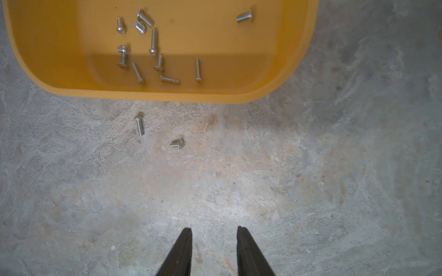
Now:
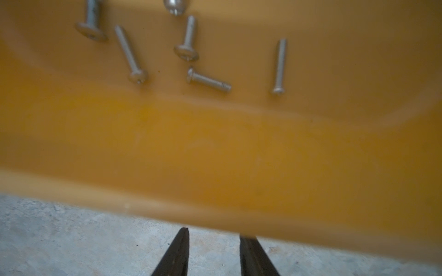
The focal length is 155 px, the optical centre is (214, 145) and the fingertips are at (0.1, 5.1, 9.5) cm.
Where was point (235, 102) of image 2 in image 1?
[182, 88]
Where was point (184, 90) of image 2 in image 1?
[160, 85]
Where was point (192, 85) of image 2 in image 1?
[163, 82]
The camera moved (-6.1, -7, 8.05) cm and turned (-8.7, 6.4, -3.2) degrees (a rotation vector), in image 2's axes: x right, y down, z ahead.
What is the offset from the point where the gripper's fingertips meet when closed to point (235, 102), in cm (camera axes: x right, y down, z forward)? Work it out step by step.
In image 1: (182, 88)
Lens distortion: small
Corrected for the turn = (182, 88) rotated by (8.7, -6.4, 3.2) degrees = (165, 55)
Parallax in x = 165 − 235 = -70 px
Pixels from centre = 165 − 214 = -49 px
Depth = (focal length × move right − pixels from centre × move ahead) / parallax = (155 × (-6.1) − (-49) × 8.05) / (-70) = (-945.5 − (-394.45)) / (-70) = -551.05 / (-70) = 7.9 cm
Right of the camera = (x − centre x) × depth / focal length = (235 − 214) × 7.9 / 155 = 1.1 cm
Down from the camera = (y − centre y) × depth / focal length = (102 − 145) × 7.9 / 155 = -2.2 cm
From the fingertips = (right, down, depth) − fingertips = (1.1, -2.2, 7.9) − (0.1, 5.1, 9.5) = (1.0, -7.3, -1.6) cm
Would the fingertips close on that exact spot? no
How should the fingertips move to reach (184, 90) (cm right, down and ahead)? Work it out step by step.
In image 1: (160, 85)
Lens distortion: small
Corrected for the turn = (160, 85) rotated by (8.7, -6.4, 3.2) degrees = (139, 48)
Parallax in x = 139 − 184 = -45 px
Pixels from centre = 139 − 214 = -75 px
Depth = (focal length × move right − pixels from centre × move ahead) / parallax = (155 × (-6.1) − (-75) × 8.05) / (-45) = (-945.5 − (-603.75)) / (-45) = -341.75 / (-45) = 7.6 cm
Right of the camera = (x − centre x) × depth / focal length = (184 − 214) × 7.6 / 155 = -1.5 cm
Down from the camera = (y − centre y) × depth / focal length = (90 − 145) × 7.6 / 155 = -2.7 cm
From the fingertips = (right, down, depth) − fingertips = (-1.5, -2.7, 7.6) − (0.1, 5.1, 9.5) = (-1.6, -7.8, -1.9) cm
Would the fingertips close on that exact spot? no
